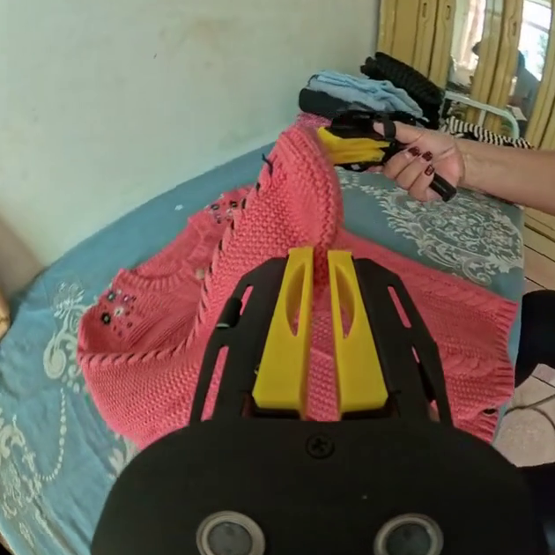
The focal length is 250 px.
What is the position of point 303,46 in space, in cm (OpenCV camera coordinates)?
(6.9, -104.2, 81.3)

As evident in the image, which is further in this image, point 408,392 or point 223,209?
point 223,209

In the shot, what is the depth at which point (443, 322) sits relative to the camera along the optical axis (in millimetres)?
357

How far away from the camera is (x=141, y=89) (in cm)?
54.0

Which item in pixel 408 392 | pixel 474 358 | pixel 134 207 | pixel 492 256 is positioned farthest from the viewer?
pixel 134 207

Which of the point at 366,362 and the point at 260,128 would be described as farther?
the point at 260,128

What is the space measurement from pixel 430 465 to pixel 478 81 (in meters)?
1.77

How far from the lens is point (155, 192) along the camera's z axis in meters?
0.76

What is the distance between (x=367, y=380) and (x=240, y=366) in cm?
3.8

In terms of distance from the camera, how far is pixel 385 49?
1.06m

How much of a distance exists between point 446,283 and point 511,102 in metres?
1.50

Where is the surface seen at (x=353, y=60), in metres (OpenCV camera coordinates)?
(0.398, -1.289, 1.062)

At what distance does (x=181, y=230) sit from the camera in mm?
618

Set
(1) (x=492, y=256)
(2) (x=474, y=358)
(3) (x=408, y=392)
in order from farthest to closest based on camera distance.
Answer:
(1) (x=492, y=256) > (2) (x=474, y=358) > (3) (x=408, y=392)

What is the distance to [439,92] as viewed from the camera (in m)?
0.75

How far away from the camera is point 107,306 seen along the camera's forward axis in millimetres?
454

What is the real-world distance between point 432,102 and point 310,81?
0.57 m

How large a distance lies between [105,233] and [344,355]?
2.648 ft

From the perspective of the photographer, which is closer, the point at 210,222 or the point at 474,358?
the point at 474,358

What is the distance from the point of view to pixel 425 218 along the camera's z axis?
0.57 metres

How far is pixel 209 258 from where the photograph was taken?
20.62 inches

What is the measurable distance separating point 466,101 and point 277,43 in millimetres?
1116

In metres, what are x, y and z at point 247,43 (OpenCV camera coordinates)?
(-0.155, -0.847, 0.659)
